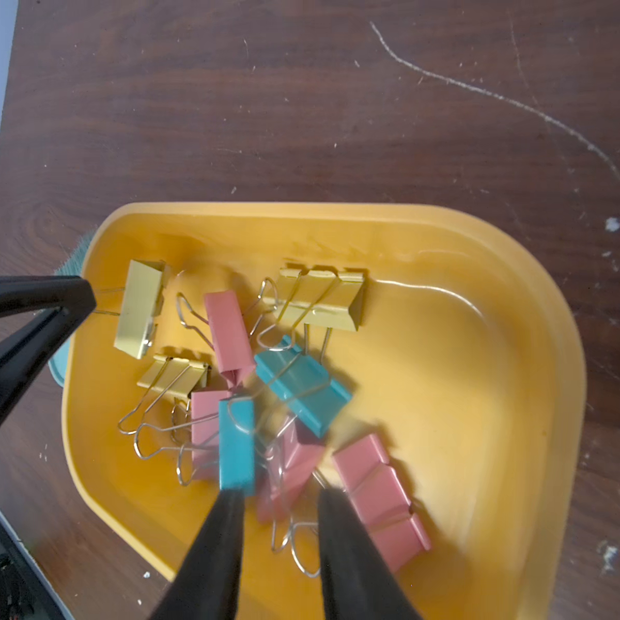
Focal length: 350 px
Tell me: does a rightward step of the gripper take it away from the yellow clip at (326, 291)? (Y/N)
N
Select the object farther from the gripper's fingertips: the pink clip at (230, 337) or the teal clip at (298, 380).
the pink clip
